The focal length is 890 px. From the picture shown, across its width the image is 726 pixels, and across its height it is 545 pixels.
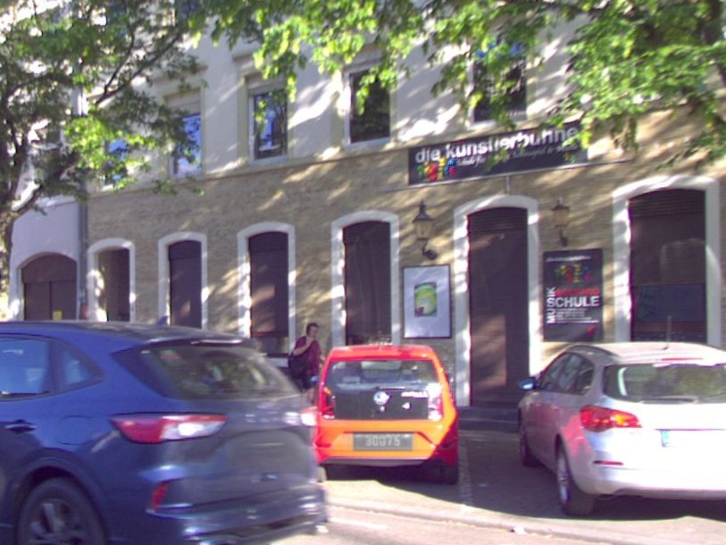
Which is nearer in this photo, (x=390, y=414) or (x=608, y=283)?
(x=390, y=414)

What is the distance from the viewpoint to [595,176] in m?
14.8

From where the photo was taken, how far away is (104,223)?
19.9 meters

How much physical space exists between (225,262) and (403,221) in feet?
13.1

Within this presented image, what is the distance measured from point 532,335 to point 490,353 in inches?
32.5

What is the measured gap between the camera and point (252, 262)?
18.1 meters

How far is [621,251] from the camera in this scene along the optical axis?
1455 centimetres

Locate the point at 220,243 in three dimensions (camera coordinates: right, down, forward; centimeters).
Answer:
(-295, -59, 1831)

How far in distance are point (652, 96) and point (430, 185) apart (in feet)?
26.8

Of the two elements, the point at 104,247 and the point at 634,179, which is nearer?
the point at 634,179

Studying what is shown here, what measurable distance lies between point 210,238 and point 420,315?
4.93 m

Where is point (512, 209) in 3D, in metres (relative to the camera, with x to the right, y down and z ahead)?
(2.32, -0.98, 15.36)

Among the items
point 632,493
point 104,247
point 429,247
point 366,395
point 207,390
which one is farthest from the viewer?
point 104,247

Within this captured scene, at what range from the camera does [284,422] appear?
4.31 metres

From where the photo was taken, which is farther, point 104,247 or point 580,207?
point 104,247

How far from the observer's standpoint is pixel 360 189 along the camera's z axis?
16.7m

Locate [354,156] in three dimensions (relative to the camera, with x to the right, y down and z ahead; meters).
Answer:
(-0.21, -2.05, 16.76)

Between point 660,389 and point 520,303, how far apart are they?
7.38 m

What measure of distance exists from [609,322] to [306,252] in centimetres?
553

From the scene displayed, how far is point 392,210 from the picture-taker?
1637 centimetres

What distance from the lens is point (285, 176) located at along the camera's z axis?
57.5 feet

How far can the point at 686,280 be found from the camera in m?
14.2

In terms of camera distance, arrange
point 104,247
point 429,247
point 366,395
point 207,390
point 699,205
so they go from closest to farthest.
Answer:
point 207,390 < point 366,395 < point 699,205 < point 429,247 < point 104,247
